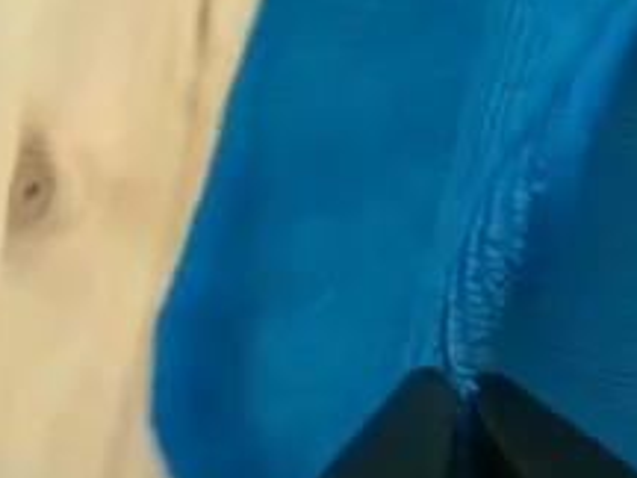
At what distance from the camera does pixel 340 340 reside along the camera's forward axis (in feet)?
0.450

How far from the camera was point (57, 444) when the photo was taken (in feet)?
0.484

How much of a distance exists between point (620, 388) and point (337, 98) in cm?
6.1

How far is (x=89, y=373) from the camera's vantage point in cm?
15.0

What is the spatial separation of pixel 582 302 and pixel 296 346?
0.135 feet

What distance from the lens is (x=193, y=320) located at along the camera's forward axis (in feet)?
0.474

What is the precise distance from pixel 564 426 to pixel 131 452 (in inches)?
3.06

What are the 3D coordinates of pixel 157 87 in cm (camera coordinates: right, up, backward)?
(-2.7, 2.5, -16.2)

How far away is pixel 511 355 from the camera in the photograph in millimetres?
129

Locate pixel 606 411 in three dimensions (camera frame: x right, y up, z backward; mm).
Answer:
(38, -23, -124)

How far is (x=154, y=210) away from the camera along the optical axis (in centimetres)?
15.5

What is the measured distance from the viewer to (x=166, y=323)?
146 millimetres

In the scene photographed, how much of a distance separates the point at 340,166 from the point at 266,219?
0.045 ft

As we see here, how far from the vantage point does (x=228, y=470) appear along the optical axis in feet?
0.447
